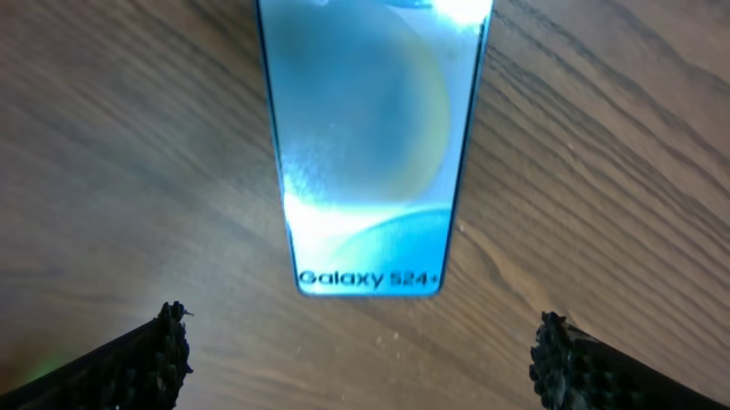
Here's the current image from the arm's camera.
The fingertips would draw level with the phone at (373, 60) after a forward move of 67 millimetres.
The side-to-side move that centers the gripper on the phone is 3 millimetres right.
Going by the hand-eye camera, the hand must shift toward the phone up.
